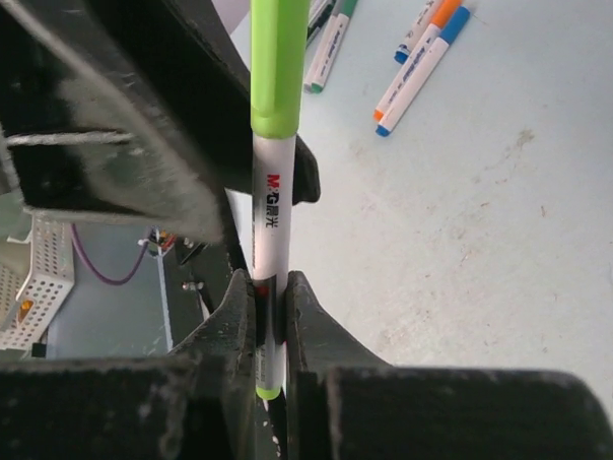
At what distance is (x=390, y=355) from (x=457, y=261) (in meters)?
0.08

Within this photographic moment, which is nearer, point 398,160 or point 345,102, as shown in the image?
point 398,160

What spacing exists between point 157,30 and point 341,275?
0.927ft

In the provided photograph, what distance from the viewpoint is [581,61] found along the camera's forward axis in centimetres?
29.7

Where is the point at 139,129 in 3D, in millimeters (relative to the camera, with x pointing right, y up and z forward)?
(-40, 24, 102)

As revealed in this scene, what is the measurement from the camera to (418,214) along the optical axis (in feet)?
1.13

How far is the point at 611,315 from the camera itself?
242 millimetres

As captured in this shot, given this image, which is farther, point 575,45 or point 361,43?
point 361,43

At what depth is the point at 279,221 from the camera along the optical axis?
108mm

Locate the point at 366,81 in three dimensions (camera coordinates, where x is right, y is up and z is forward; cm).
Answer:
(5.8, 14.6, 43.2)

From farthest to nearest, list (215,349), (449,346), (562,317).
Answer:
1. (449,346)
2. (562,317)
3. (215,349)

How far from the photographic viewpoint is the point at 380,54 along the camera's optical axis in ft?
1.42

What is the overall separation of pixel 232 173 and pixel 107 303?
622 mm

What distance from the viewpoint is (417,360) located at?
30.5cm

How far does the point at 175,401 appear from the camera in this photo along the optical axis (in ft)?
0.12

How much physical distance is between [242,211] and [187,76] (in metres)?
0.39

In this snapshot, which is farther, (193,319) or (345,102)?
(193,319)

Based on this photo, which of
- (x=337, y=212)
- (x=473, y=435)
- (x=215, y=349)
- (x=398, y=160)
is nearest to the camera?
(x=473, y=435)

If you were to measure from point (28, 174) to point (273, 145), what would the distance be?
2.95 inches

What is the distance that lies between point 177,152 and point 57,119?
0.04m

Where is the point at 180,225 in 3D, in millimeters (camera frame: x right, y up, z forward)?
(-32, 1, 110)

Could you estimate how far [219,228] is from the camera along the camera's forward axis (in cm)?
10.5

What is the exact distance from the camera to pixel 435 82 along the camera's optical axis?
1.224ft
